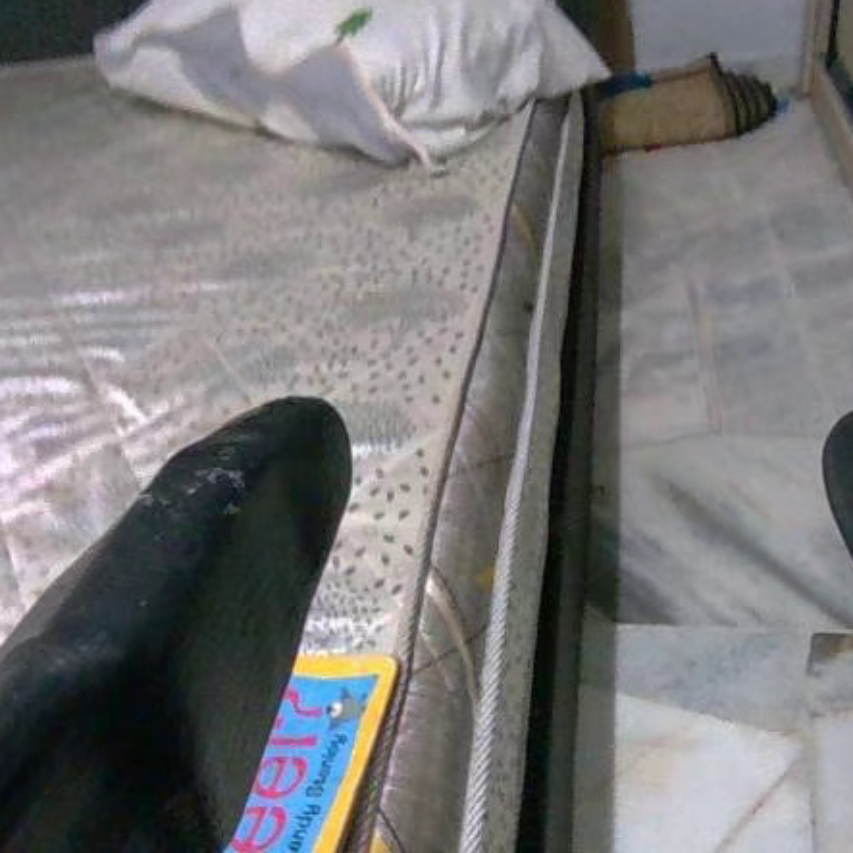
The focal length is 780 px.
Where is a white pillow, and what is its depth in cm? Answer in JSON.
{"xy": [393, 54], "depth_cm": 83.2}
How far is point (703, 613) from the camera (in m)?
0.87
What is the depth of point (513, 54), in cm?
91.7
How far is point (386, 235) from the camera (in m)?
0.77
